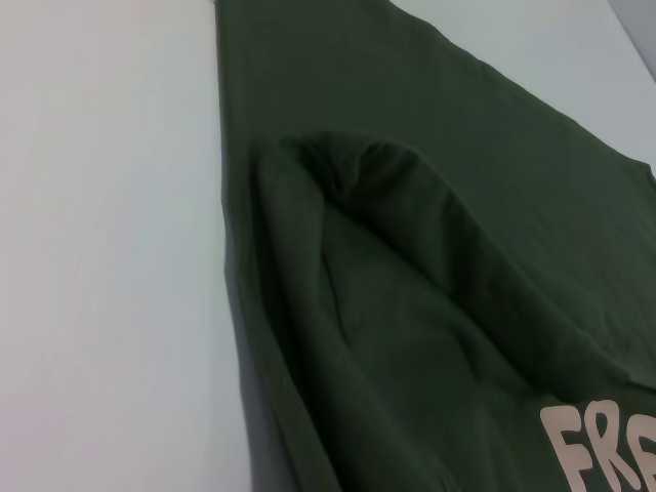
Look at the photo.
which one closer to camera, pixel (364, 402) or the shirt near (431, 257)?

Pretty sure it's pixel (364, 402).

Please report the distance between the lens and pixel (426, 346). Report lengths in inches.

11.4 inches or so.

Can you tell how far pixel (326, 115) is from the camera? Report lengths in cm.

It's roughly 34.9 centimetres from the lens.

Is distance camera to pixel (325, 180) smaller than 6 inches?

No

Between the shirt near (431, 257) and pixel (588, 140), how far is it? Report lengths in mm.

It's about 348 millimetres.

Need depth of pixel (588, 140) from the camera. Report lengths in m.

About 0.592 metres.

